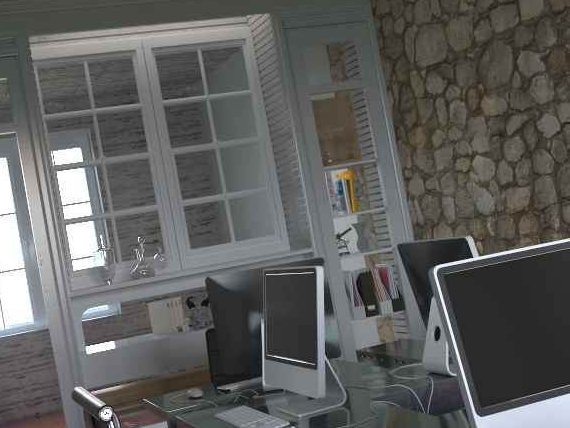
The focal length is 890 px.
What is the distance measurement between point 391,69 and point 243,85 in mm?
937

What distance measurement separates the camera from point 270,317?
318cm

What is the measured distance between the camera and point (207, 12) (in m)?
5.25

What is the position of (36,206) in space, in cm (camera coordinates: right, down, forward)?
(-137, -4, 478)

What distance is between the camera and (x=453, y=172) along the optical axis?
5130 millimetres

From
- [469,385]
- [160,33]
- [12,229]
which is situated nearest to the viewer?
[469,385]

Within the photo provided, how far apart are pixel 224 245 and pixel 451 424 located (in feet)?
10.3

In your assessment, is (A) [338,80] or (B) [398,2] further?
(A) [338,80]

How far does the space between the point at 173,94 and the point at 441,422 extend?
11.3 feet

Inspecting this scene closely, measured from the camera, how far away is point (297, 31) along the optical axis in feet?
17.9

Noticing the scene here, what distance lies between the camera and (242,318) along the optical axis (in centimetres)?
354

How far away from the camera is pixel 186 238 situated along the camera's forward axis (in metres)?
5.44

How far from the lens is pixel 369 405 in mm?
2927

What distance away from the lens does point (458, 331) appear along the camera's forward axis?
1918 millimetres

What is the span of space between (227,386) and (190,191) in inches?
81.2

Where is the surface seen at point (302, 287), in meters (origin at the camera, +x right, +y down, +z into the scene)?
(0.06, 0.24, 2.92)

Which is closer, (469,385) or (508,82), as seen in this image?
(469,385)

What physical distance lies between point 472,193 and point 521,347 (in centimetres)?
310

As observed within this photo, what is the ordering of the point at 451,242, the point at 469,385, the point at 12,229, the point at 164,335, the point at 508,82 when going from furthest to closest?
the point at 12,229, the point at 164,335, the point at 508,82, the point at 451,242, the point at 469,385

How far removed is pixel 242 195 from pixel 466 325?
3.75 metres

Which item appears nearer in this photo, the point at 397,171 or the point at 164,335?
the point at 164,335

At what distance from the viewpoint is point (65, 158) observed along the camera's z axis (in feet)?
17.1

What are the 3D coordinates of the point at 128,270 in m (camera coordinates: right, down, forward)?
(-0.94, 0.34, 5.28)
